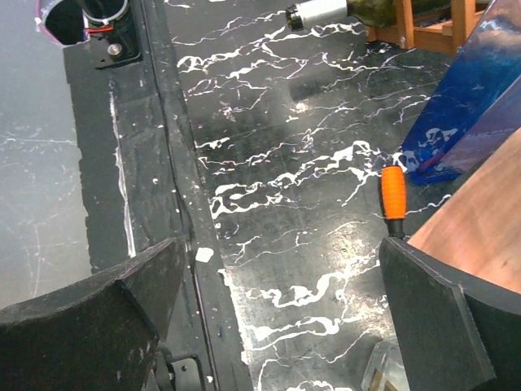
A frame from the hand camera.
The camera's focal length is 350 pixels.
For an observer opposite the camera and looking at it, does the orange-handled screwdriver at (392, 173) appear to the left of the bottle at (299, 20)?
Yes
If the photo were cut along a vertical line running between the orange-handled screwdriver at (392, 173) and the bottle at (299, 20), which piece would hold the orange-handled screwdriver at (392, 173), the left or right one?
Right
